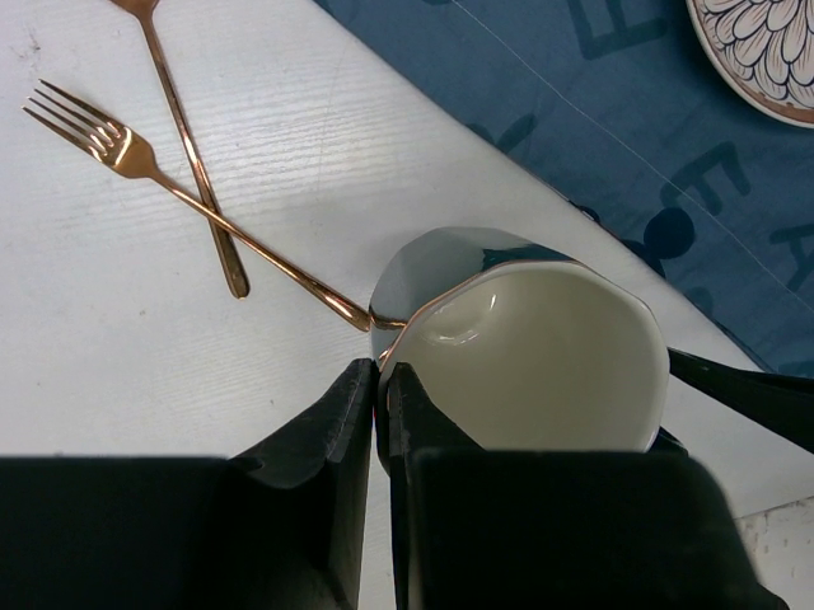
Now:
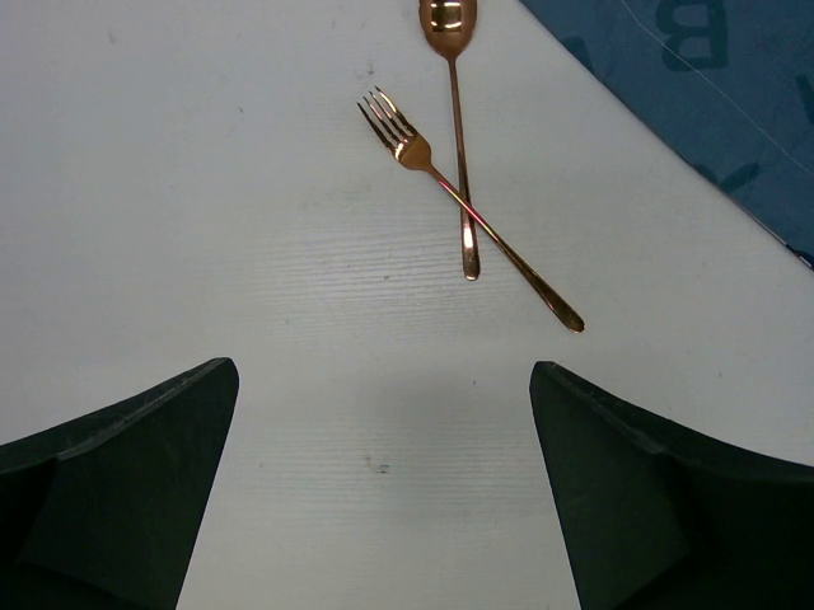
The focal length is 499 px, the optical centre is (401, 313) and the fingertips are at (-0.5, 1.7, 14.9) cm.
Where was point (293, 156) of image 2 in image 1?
out of view
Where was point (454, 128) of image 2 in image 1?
[172, 115]
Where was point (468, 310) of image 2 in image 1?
[247, 330]
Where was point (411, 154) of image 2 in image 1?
[127, 160]
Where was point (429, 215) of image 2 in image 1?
[172, 231]
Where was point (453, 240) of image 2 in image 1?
[209, 257]
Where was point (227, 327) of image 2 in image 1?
out of view
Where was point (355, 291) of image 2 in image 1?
[109, 335]
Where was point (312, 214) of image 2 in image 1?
[24, 255]
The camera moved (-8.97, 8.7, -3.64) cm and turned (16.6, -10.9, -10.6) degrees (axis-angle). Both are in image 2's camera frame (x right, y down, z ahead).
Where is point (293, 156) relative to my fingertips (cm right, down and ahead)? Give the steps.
Same point in image 1: out of view, so can't triangulate
Estimated depth ≈ 34.6 cm
Right of the camera = (x − centre x) × depth ÷ focal length = (293 − 401) × 34.6 ÷ 499 = -7.5 cm
Down from the camera = (y − centre y) × depth ÷ focal length = (156 − 313) × 34.6 ÷ 499 = -10.9 cm
Offset = (right, down, depth) − fingertips = (-7.5, -10.9, 34.6) − (-0.5, 1.7, 14.9) = (-7.0, -12.6, 19.7) cm
Would the fingertips close on that exact spot? no
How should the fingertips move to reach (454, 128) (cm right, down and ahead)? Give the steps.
Same point in image 1: (172, 115)
Lens distortion: small
Corrected for the turn = (172, 115) rotated by (-16.6, 10.9, 10.6) degrees = (313, 250)
Parallax in x = 313 − 454 = -141 px
Pixels from centre = 313 − 401 = -88 px
Depth = (focal length × move right − pixels from centre × move ahead) ÷ parallax = (499 × (-8.97) − (-88) × (-3.64)) ÷ (-141) = (-4476.03 − 320.32) ÷ (-141) = -4796.35 ÷ (-141) = 34.0 cm
Right of the camera = (x − centre x) × depth ÷ focal length = (454 − 401) × 34.0 ÷ 499 = 3.6 cm
Down from the camera = (y − centre y) × depth ÷ focal length = (128 − 313) × 34.0 ÷ 499 = -12.6 cm
Offset = (right, down, depth) − fingertips = (3.6, -12.6, 34.0) − (-0.5, 1.7, 14.9) = (4.1, -14.3, 19.1) cm
Would the fingertips close on that exact spot? no
